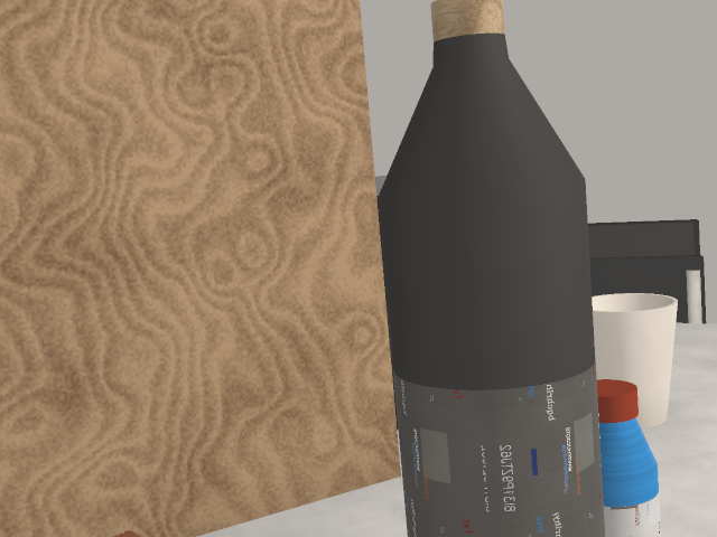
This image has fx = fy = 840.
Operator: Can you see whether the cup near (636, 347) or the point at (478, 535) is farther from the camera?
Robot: cup near (636, 347)
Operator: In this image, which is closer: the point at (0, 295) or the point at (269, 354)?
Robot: point at (0, 295)
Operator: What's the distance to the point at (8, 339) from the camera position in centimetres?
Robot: 51.8
